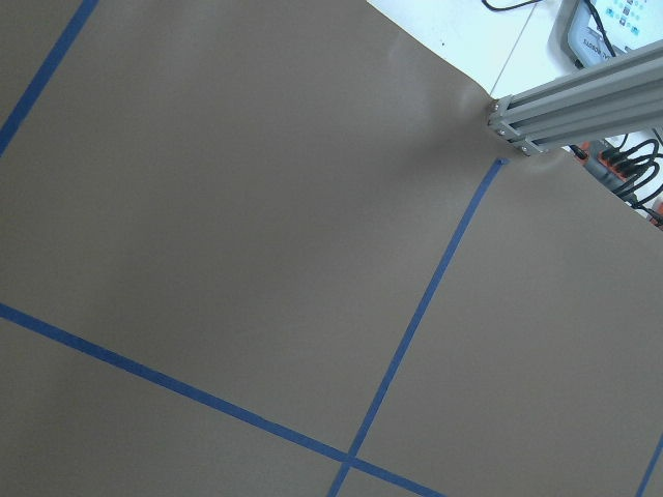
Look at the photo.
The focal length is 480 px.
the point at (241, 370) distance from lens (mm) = 443
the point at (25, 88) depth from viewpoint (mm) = 380
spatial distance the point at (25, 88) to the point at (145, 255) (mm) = 160
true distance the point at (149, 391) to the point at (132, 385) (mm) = 16
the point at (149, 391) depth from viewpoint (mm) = 419
